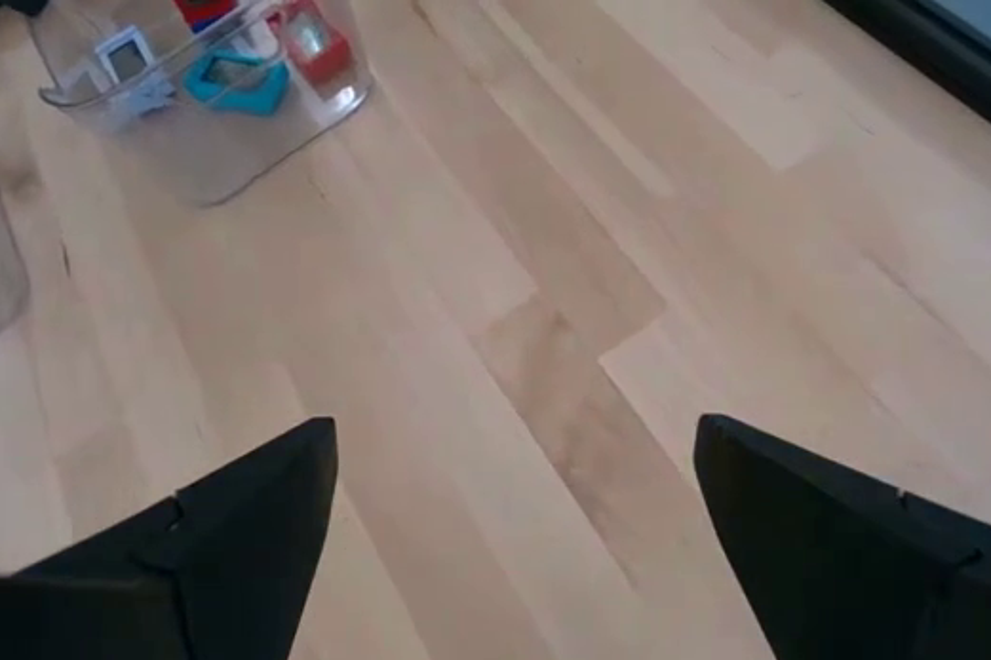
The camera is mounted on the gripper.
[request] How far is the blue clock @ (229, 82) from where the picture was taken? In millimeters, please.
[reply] around 413 mm
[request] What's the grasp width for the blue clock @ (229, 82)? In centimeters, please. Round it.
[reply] around 4 cm
